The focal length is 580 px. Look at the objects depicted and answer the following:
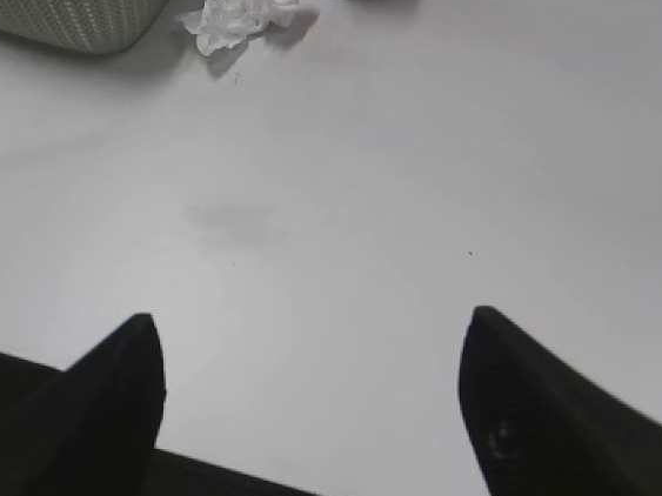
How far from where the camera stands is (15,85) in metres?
0.39

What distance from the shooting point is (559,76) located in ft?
1.39

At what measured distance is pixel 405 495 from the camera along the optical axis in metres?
0.29

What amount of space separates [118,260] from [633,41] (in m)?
0.41

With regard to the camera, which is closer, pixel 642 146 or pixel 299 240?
pixel 299 240

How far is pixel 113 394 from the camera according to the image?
0.09m

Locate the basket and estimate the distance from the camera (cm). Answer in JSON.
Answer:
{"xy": [73, 7], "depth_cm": 34.2}

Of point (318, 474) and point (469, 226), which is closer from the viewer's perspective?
point (318, 474)

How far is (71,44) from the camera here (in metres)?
0.38

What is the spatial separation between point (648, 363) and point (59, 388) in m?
0.33

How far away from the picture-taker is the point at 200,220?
352 millimetres

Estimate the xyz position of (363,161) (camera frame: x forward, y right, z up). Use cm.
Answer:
(38.0, 2.2, 5.7)

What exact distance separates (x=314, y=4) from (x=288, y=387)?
28.9 cm

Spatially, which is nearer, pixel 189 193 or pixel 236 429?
pixel 236 429

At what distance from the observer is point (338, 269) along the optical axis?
0.34 m

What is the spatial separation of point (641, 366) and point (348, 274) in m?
0.17

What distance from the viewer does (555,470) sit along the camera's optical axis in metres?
0.08

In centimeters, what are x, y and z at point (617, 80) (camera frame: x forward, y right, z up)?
(42.6, 20.9, 12.2)
